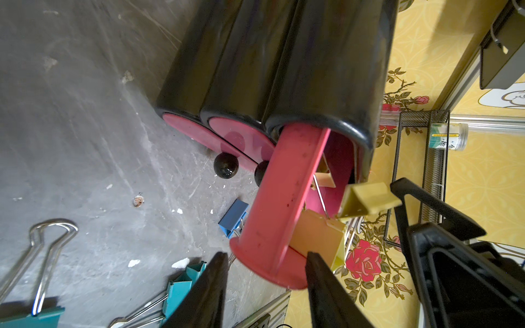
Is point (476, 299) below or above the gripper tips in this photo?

below

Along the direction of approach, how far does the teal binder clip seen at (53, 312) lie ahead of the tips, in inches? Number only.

0.3

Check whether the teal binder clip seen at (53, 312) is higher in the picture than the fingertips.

no

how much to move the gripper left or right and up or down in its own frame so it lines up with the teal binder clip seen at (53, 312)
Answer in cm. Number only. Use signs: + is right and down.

(-14.8, 6.1)

